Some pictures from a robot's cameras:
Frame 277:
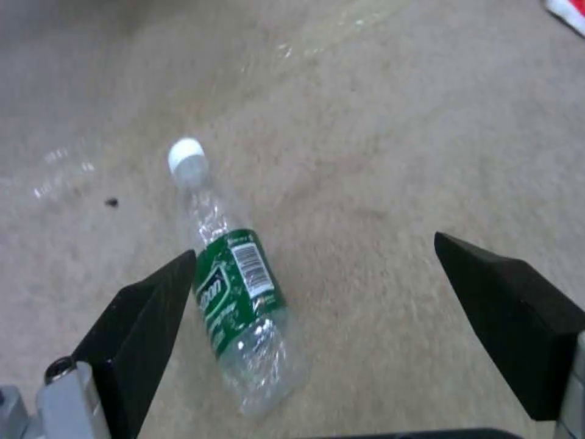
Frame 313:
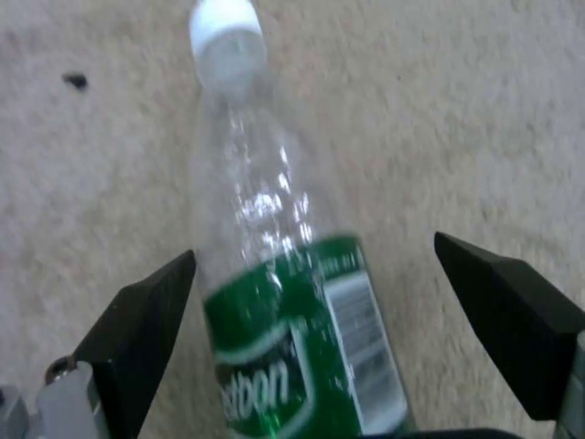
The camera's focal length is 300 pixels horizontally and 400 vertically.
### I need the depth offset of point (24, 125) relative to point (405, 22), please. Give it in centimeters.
-4.4 cm

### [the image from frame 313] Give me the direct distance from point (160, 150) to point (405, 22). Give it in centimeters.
14.9 cm

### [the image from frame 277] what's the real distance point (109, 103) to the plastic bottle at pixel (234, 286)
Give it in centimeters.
23.1 cm

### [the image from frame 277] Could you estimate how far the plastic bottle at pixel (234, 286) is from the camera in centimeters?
19.6 cm

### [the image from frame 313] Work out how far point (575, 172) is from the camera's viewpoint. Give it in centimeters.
16.9 cm

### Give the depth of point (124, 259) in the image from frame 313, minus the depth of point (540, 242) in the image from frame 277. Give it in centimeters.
-15.7 cm

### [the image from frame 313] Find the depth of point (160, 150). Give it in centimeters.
14.0 cm

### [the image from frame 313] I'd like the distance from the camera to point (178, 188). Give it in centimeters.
13.7 cm

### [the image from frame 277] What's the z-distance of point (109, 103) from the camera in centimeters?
31.5 cm

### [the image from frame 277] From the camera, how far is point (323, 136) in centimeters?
31.5 cm

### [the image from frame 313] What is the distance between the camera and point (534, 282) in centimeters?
8.5 cm

